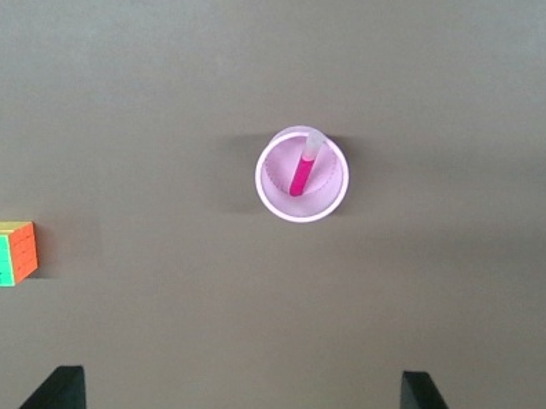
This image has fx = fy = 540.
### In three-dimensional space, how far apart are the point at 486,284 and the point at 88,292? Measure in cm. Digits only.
48.5

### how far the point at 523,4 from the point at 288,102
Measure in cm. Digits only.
27.2

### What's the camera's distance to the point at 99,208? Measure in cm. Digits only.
63.6

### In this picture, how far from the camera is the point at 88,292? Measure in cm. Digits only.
66.2

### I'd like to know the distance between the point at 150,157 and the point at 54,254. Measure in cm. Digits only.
17.3

